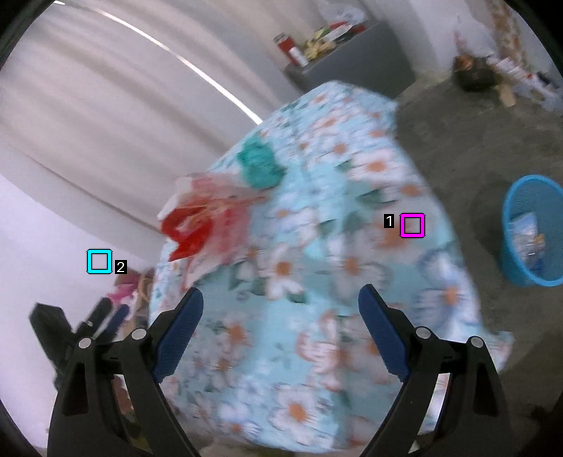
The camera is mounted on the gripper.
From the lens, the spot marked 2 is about 1088mm away.
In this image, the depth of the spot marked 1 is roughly 172mm.
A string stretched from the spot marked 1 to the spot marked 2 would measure 1635mm.
